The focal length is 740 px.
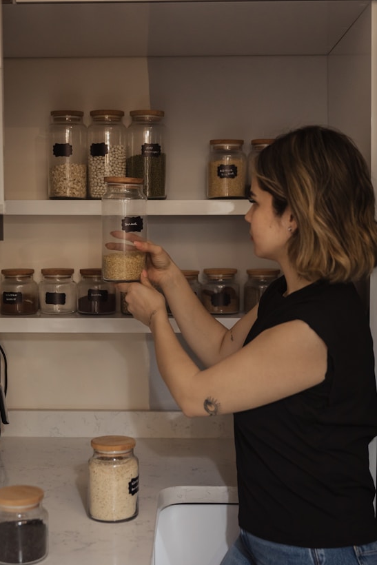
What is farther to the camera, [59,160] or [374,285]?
[59,160]

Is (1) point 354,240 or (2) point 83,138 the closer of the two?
(1) point 354,240

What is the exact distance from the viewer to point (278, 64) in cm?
213

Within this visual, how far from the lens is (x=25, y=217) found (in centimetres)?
218

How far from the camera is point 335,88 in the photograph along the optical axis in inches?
79.4

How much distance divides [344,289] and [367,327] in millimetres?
88

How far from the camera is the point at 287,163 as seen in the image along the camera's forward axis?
56.5 inches

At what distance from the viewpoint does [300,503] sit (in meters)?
1.41

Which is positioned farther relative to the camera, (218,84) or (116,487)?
(218,84)

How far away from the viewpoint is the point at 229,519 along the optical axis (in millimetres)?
1798

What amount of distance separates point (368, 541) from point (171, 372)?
501 millimetres

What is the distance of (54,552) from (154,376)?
2.82ft

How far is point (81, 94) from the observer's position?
7.03ft

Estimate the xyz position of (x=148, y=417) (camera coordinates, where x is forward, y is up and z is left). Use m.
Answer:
(2.17, -0.40, 0.12)

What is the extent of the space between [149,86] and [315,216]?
3.05 ft

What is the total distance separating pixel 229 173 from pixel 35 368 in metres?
0.83

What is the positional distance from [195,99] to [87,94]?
32 centimetres

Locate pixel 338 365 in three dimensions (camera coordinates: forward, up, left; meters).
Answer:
(1.37, -0.15, -0.28)

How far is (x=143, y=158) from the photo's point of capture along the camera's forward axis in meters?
1.96

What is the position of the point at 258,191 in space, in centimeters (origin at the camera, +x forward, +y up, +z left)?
(150, 19, -14)

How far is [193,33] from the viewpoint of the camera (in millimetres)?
1884
